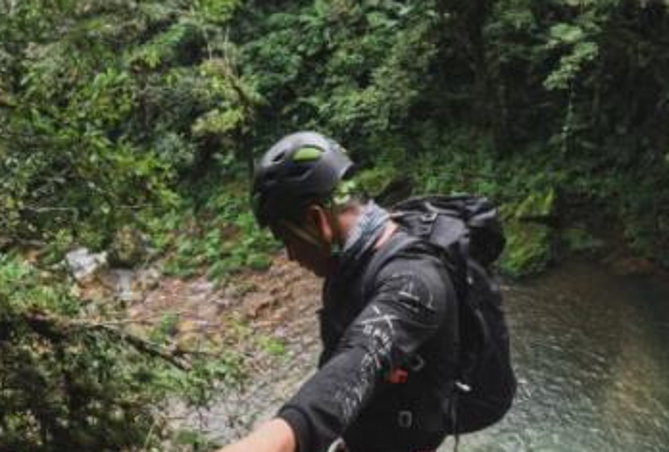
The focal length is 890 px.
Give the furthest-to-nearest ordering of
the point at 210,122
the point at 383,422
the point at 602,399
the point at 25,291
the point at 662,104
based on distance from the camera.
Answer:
the point at 210,122 → the point at 662,104 → the point at 602,399 → the point at 25,291 → the point at 383,422

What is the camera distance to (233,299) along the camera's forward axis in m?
15.6

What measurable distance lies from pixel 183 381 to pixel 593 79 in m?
11.2

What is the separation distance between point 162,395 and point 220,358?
0.45 meters

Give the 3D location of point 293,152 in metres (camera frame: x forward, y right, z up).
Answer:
(3.05, -0.14, 0.24)

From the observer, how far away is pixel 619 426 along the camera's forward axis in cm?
1029

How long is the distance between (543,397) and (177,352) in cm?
646

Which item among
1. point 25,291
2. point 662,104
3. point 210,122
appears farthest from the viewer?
point 210,122

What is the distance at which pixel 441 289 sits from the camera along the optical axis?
2.66m

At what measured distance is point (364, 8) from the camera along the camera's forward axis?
1891cm

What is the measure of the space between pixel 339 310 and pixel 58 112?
103 inches

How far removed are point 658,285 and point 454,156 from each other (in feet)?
16.4

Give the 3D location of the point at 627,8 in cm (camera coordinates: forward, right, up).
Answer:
(1354, 447, 331)

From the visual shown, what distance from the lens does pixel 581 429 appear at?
10.3 meters

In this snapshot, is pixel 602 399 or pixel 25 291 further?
pixel 602 399

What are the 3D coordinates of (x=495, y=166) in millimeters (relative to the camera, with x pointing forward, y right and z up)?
(16238, 2937, 1089)

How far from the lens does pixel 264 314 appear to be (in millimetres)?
14731

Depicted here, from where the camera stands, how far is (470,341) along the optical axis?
311cm

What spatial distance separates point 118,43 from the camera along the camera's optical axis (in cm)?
1765

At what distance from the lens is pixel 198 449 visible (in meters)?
5.86

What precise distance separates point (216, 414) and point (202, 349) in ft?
17.2

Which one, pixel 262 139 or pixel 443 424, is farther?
pixel 262 139

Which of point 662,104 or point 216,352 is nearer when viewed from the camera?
point 216,352
